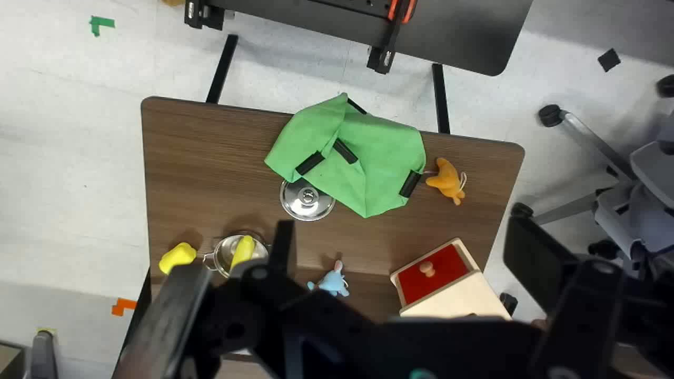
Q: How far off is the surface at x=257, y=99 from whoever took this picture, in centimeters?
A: 129.0
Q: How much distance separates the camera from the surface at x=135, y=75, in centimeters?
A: 127.2
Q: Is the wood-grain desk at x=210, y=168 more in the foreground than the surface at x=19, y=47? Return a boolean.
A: true
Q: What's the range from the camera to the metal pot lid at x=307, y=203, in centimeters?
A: 66.8
